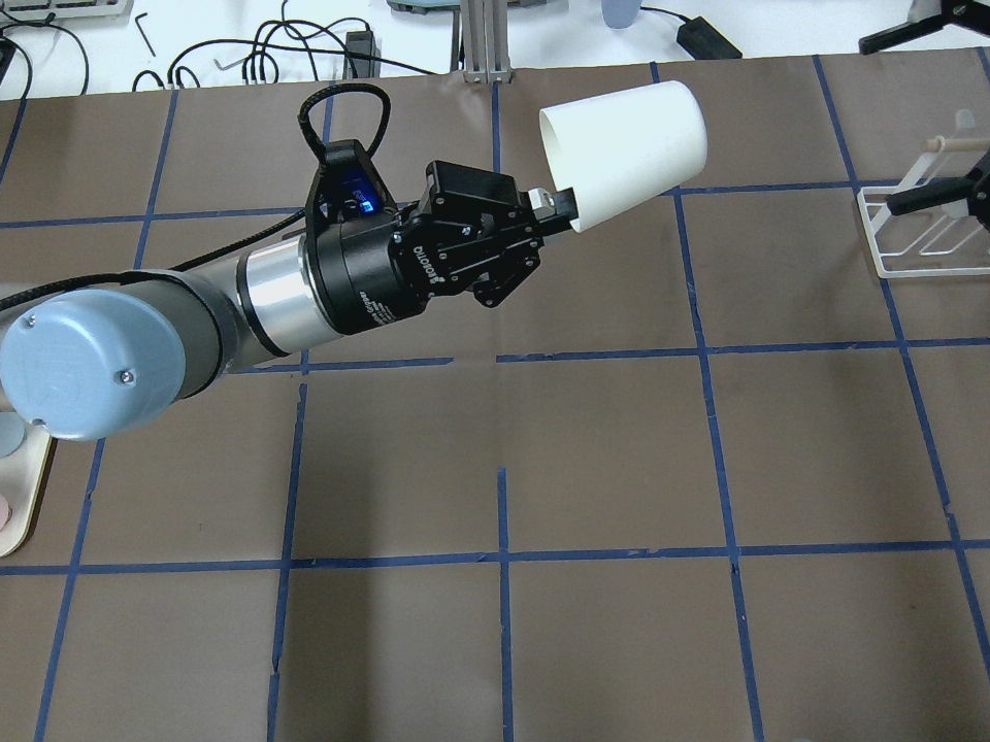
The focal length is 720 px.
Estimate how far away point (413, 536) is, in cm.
79.8
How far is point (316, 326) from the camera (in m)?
0.48
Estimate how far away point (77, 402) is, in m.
0.36
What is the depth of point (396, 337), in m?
0.91
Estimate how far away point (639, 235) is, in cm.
94.5
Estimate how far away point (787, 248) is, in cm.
92.5
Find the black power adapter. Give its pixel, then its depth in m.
(703, 41), 1.152 m
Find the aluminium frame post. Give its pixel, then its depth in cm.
(486, 23), 97.1 cm
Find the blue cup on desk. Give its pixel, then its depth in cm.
(618, 13), 118.0 cm
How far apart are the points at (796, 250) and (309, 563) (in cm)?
70.7
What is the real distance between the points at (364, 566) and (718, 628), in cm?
37.9
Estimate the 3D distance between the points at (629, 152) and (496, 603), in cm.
52.1
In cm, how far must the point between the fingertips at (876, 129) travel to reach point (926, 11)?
6.1
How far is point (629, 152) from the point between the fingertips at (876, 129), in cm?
14.3
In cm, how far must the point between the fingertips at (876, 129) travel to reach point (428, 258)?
27.5
